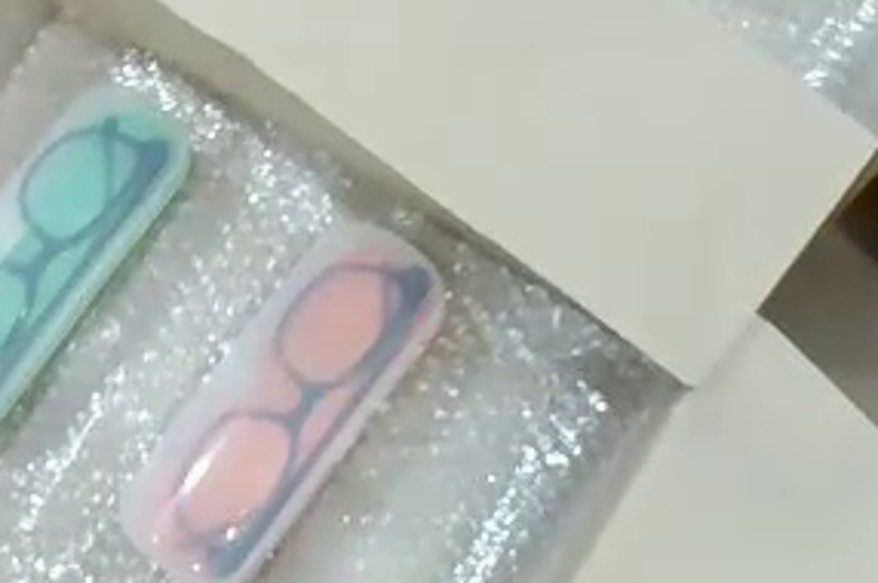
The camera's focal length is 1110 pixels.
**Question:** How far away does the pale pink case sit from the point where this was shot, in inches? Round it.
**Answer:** Around 17 inches

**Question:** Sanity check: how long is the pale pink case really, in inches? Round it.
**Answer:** Around 7 inches

